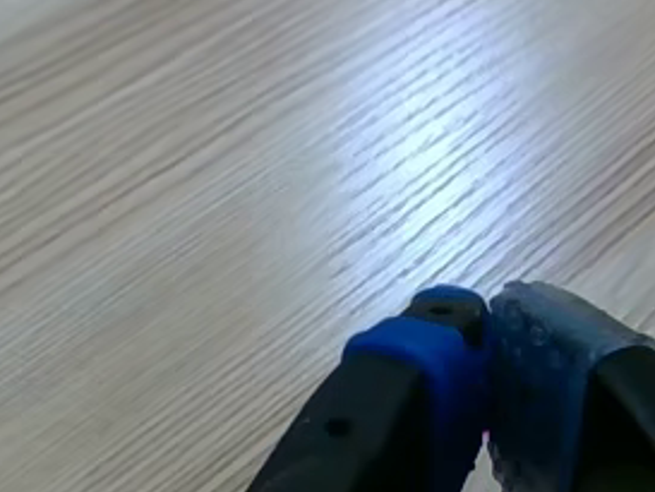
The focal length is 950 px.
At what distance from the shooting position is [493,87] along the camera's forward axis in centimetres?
25.7

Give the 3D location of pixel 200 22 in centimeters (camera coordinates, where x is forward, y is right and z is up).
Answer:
(28.2, -3.6, 6.5)

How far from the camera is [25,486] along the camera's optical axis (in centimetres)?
21.0

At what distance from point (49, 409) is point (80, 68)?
104mm

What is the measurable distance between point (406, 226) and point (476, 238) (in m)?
0.018

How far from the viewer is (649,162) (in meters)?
0.239

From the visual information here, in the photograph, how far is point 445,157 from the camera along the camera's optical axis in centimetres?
24.6

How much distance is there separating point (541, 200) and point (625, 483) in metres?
0.151

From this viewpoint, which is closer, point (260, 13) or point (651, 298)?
point (651, 298)

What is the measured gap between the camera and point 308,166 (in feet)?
0.817

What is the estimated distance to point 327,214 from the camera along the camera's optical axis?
0.788ft

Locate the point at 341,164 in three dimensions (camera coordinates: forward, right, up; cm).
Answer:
(24.8, 0.4, 2.1)

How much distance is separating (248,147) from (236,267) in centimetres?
3.7

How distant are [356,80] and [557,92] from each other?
0.055 metres

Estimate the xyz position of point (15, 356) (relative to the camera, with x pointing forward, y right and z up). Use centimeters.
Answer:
(22.8, -7.3, -2.6)

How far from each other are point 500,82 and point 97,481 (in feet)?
0.477

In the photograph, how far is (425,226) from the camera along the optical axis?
0.235m

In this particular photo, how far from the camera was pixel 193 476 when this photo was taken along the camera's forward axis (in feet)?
0.678

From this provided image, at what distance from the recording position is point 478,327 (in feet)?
0.385
